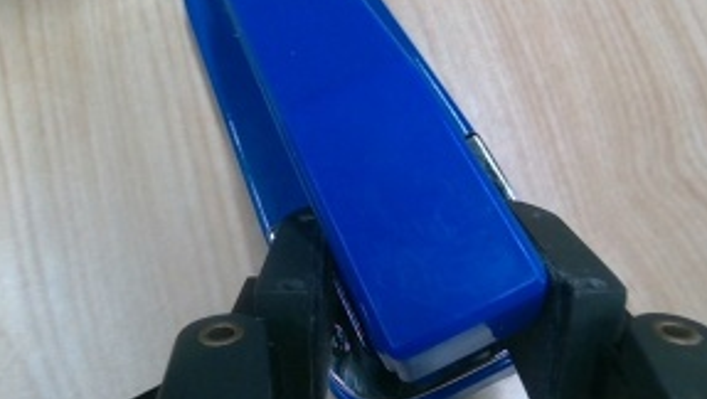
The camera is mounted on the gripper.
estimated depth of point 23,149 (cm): 14.8
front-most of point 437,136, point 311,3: point 437,136
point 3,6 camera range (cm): 16.8
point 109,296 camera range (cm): 13.1
